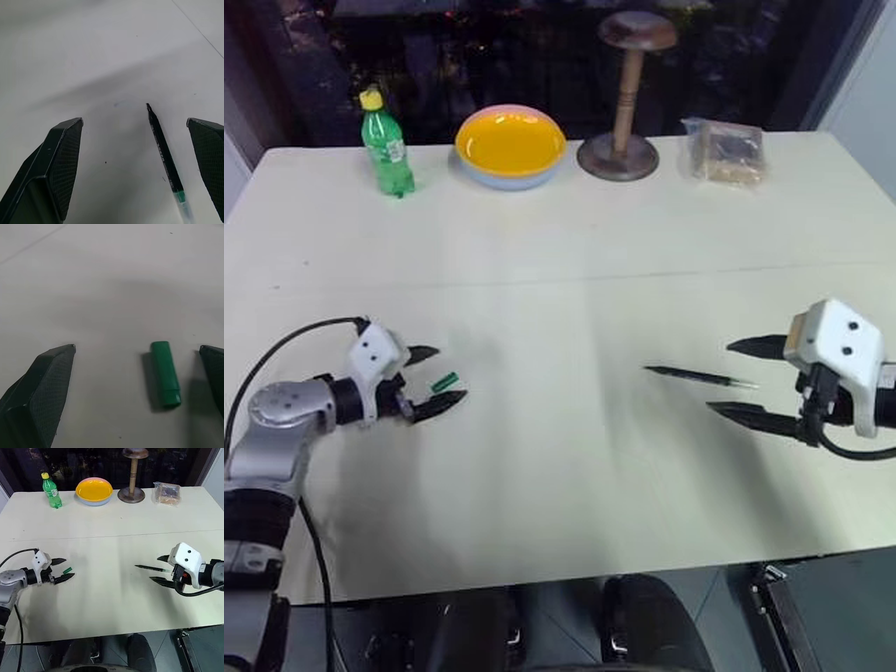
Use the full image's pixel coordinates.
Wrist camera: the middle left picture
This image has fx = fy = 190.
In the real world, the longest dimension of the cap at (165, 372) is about three centimetres.
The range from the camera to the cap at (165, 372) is nine centimetres.
